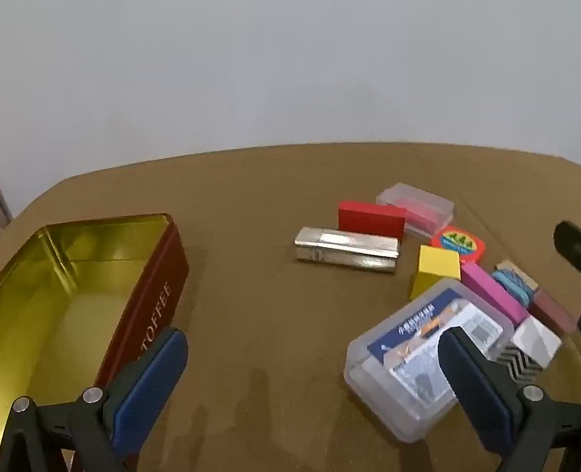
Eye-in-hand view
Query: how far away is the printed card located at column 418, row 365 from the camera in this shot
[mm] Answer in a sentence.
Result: I'd say 116mm.
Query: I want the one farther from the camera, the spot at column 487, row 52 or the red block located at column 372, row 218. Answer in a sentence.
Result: I think the spot at column 487, row 52.
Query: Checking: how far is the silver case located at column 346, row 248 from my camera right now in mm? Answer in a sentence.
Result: That's 215mm.
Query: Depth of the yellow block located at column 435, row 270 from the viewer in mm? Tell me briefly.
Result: Approximately 172mm.
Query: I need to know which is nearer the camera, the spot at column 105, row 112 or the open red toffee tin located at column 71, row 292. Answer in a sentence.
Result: It's the open red toffee tin located at column 71, row 292.
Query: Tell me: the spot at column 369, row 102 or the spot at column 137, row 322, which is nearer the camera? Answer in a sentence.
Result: The spot at column 137, row 322 is the nearer one.
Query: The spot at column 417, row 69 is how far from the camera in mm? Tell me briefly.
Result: 416mm.
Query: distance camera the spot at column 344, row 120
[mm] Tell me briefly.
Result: Approximately 479mm.
